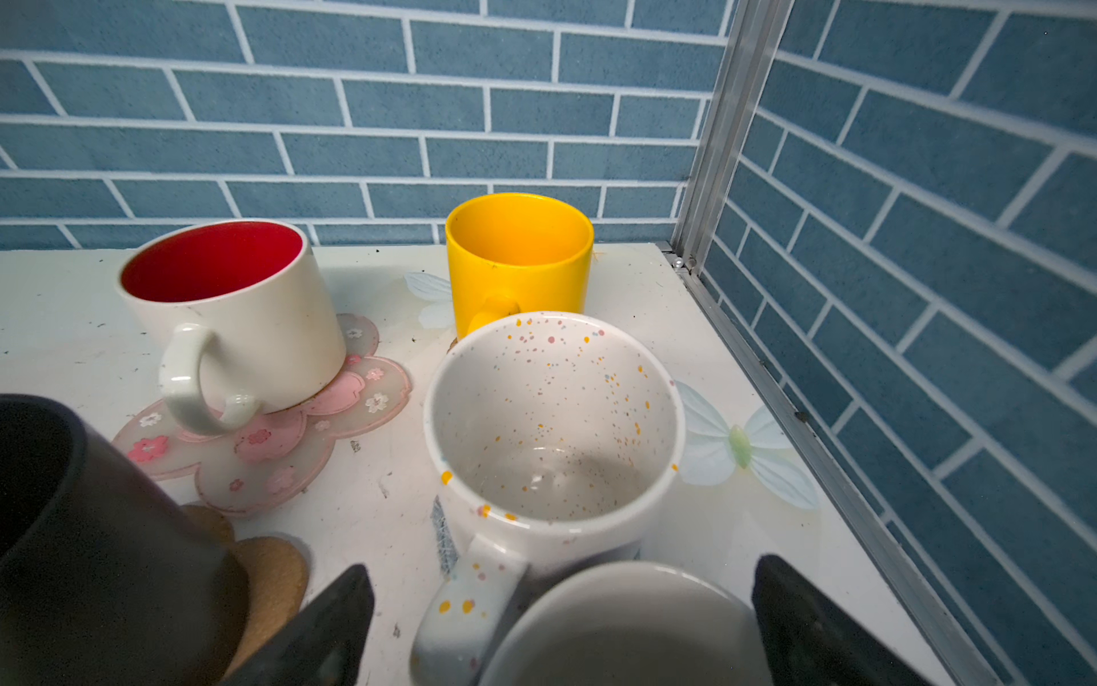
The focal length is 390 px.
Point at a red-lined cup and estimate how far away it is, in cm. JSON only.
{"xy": [238, 321], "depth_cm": 19.3}
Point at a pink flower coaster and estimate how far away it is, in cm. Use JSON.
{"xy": [278, 458], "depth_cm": 21.9}
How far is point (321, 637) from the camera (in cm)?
7.4
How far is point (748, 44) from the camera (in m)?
0.355
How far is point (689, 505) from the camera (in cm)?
22.3
